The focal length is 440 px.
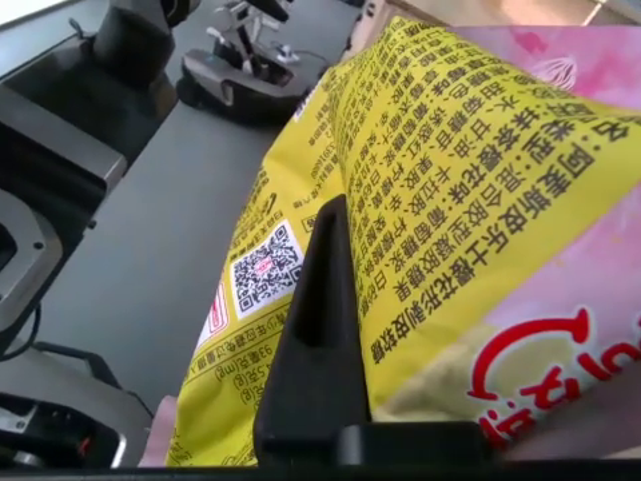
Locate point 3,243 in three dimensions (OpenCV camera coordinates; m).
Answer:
(-0.266, 0.003, 0.367)

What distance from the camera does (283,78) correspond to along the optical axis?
2363 millimetres

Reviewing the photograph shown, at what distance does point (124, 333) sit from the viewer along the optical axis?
1.165 metres

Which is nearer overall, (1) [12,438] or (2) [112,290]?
(1) [12,438]

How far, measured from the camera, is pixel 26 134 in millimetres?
427

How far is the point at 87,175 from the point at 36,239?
0.318ft

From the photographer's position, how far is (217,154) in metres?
1.958

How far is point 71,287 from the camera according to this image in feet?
3.932

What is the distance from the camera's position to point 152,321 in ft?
4.034

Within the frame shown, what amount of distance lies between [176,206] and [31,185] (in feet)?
3.984

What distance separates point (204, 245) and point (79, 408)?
76.1 centimetres

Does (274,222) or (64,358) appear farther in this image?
(64,358)

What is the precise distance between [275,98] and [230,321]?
7.254 ft

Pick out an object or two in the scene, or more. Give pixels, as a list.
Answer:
- snack bag (504, 201)

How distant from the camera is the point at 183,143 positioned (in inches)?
75.37

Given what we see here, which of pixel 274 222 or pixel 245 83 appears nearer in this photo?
pixel 274 222

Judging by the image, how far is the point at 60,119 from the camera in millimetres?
464

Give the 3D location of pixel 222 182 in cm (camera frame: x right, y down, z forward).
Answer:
(-40.9, -24.5, 183.6)
